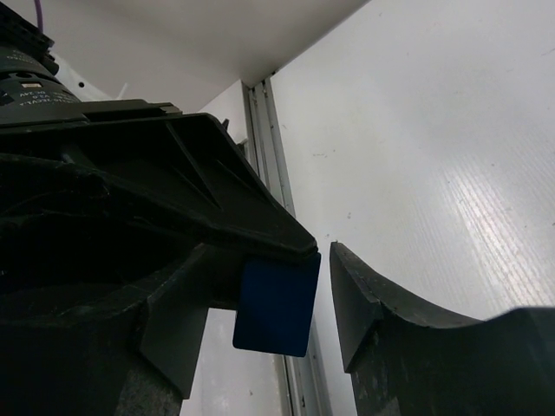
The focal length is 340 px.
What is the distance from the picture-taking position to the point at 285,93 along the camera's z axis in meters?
0.665

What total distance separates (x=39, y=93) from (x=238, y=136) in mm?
545

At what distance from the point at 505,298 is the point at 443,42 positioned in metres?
0.361

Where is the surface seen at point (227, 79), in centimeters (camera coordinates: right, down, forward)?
(-13.1, -28.8, 77.4)

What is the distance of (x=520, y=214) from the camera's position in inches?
13.51

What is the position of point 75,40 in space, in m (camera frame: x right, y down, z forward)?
(-0.407, -0.320, 0.652)

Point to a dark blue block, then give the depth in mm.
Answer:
[276,303], 131 mm

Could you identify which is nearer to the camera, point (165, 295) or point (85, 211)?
point (165, 295)

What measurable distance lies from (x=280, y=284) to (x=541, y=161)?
0.355 m

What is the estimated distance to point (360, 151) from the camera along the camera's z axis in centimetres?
49.9

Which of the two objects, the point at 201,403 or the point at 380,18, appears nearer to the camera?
the point at 201,403

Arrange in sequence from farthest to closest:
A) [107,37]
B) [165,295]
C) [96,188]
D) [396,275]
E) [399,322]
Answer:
[107,37]
[396,275]
[96,188]
[165,295]
[399,322]

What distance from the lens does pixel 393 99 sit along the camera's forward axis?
0.499 metres

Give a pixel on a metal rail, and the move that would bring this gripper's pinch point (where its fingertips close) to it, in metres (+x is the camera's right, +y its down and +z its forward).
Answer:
(269, 130), offset (-0.024, -0.161, 0.497)

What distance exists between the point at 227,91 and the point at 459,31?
49.3 cm

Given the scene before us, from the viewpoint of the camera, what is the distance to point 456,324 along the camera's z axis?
0.214 ft

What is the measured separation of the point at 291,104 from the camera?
639 mm

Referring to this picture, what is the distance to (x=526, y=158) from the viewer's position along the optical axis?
36.0 centimetres

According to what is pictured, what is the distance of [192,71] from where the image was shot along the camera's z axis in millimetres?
749
